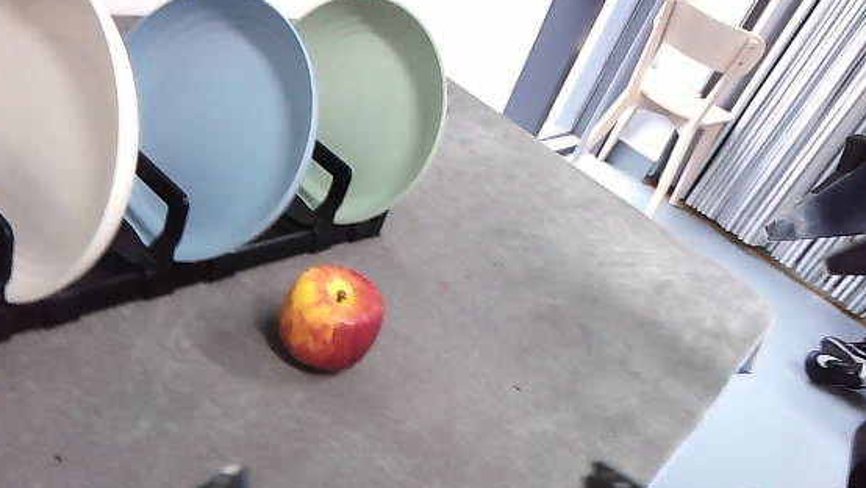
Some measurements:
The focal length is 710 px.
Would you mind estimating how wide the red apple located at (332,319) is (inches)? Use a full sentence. Side to side, the width of the red apple located at (332,319) is about 2.7 inches.
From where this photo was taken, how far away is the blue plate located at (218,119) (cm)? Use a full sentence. The blue plate located at (218,119) sits 53.3 centimetres from the camera.
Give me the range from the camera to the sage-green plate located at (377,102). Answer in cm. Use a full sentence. The camera sees the sage-green plate located at (377,102) at a depth of 63.8 centimetres.
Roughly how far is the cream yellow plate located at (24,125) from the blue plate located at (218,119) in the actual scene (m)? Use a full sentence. The real-world distance between the cream yellow plate located at (24,125) and the blue plate located at (218,119) is approximately 0.130 metres.
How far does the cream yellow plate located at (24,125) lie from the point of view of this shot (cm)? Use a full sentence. The cream yellow plate located at (24,125) lies at roughly 45.9 centimetres from the camera.
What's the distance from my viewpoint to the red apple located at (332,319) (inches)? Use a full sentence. Looking through the camera, the red apple located at (332,319) is about 18.9 inches away.
